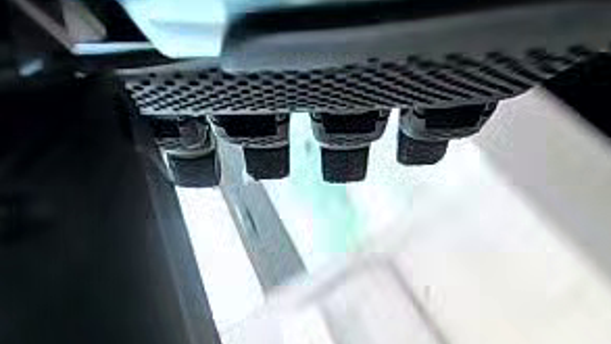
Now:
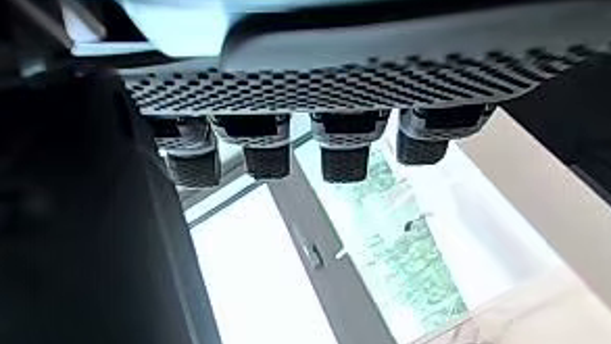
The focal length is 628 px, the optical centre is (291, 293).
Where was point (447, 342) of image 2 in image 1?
[349, 263]
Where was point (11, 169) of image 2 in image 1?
on the gripper
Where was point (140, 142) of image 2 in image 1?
on the gripper
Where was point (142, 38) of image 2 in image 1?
on the gripper
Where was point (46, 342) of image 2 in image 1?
on the gripper
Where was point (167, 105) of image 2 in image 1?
on the gripper
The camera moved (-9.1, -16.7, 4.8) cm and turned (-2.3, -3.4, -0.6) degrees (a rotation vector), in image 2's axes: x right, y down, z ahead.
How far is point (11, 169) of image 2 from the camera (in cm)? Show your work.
Match in image 1: it moves with the camera, so can't triangulate
Depth ~ 4.8 cm
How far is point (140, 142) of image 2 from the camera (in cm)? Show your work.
Match in image 1: it moves with the camera, so can't triangulate
Depth ~ 5.8 cm
